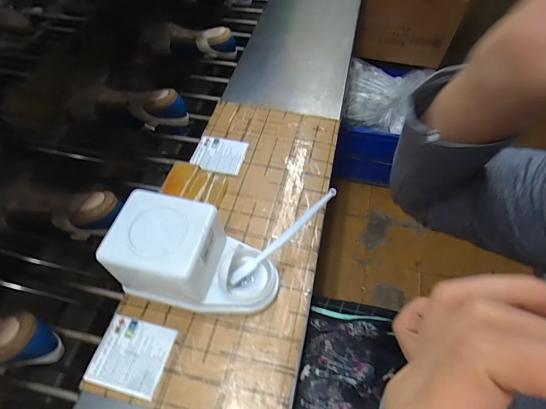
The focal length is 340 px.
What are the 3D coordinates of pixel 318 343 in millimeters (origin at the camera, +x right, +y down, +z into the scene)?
(61, 187, 452)

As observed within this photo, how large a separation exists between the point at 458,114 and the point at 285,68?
1.905 ft

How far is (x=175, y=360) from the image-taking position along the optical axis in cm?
39.2

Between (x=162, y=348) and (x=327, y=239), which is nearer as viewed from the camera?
(x=162, y=348)

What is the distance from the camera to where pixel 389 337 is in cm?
44.3

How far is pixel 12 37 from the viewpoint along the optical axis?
2.981 ft

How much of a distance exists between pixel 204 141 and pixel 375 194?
3.544 feet

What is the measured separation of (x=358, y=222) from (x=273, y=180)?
3.164 feet

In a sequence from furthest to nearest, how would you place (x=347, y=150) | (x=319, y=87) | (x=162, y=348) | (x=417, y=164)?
(x=347, y=150), (x=319, y=87), (x=162, y=348), (x=417, y=164)

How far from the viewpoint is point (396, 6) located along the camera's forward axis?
120.1cm

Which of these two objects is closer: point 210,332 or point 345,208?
point 210,332

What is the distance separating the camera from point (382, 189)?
1.514 m

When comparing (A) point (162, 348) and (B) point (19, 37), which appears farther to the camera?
(B) point (19, 37)

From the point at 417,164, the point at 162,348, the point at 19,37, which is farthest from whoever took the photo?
the point at 19,37

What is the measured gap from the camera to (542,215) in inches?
9.75

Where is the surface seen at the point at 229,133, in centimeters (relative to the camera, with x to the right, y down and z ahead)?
(-7.7, -12.7, 60.1)

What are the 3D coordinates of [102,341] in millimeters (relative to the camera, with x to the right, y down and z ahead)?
(-205, 166, 408)

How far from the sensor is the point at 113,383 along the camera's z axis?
1.246 feet

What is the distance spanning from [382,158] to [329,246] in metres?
0.436

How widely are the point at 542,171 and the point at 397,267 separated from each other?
1.145 metres

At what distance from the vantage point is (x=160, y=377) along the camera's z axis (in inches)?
15.04

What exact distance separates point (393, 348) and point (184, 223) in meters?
0.308

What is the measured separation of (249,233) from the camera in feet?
1.599
